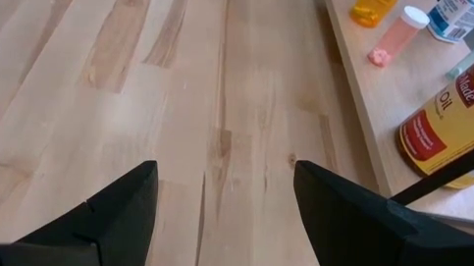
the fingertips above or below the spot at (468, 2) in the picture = below
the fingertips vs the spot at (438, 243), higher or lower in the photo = higher
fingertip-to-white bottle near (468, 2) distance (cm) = 43
